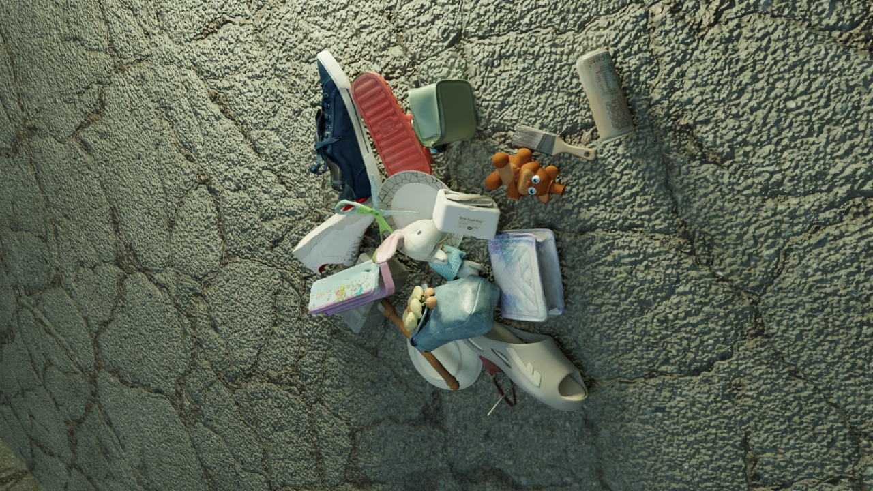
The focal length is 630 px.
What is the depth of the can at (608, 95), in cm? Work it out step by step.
Edges: (591, 51), (617, 137)
Physical span parallel to the image plane ≈ 13.7 cm
Apparent span = √((617 − 591)² + (137 − 51)²) = 90 px
Depth = focal length × physical span / apparent span = 630 × 13.7 / 90 = 95.9 cm
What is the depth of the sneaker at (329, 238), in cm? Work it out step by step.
Edges: (305, 266), (373, 216)
Physical span parallel to the image plane ≈ 17.7 cm
Apparent span = √((373 − 305)² + (266 − 216)²) = 84 px
Depth = focal length × physical span / apparent span = 630 × 17.7 / 84 = 132.8 cm
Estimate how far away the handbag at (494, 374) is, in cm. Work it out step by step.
Edges: (484, 357), (511, 407)
Physical span parallel to the image plane ≈ 11.0 cm
Apparent span = √((511 − 484)² + (407 − 357)²) = 57 px
Depth = focal length × physical span / apparent span = 630 × 11.0 / 57 = 121.6 cm
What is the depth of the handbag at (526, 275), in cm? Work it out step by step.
Edges: (526, 228), (526, 321)
Physical span parallel to the image plane ≈ 16.4 cm
Apparent span = 321 − 228 = 93 px
Depth = focal length × physical span / apparent span = 630 × 16.4 / 93 = 111.1 cm
